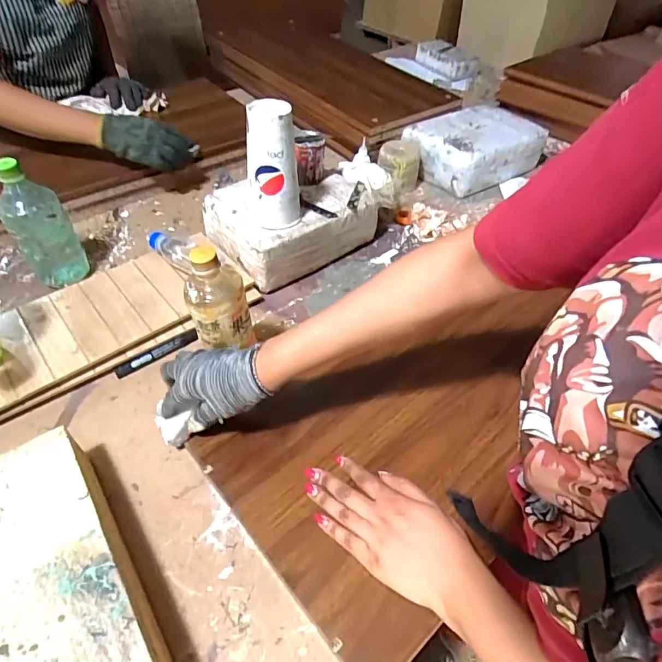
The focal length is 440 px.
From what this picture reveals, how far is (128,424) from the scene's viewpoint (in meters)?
0.56

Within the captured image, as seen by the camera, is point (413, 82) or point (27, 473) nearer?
point (27, 473)

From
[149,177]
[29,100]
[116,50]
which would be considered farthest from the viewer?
[116,50]

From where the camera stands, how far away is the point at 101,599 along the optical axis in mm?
353

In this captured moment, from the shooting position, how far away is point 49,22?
0.93 metres

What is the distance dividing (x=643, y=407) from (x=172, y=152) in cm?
88.6

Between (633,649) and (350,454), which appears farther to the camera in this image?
(350,454)

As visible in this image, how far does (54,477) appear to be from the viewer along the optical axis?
43.3cm

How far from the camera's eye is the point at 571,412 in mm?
224

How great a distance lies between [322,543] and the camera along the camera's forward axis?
1.444 ft

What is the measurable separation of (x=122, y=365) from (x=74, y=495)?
0.770 ft

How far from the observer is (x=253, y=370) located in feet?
1.48

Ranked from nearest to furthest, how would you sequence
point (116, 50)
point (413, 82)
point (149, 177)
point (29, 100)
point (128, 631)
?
point (128, 631)
point (29, 100)
point (149, 177)
point (413, 82)
point (116, 50)

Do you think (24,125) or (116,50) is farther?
(116,50)

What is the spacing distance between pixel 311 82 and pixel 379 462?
1.02m

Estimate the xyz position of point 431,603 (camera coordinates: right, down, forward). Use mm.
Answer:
(87, 237, 379)

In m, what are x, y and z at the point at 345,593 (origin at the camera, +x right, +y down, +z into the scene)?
(0.013, 0.245, 0.407)

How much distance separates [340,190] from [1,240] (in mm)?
627

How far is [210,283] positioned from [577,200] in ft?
1.21

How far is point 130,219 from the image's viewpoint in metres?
0.89

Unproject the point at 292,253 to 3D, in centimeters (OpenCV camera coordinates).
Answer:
(-6.4, -12.8, 72.2)

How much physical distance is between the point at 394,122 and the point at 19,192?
75.8 centimetres

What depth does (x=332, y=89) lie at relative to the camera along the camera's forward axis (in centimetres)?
113.4
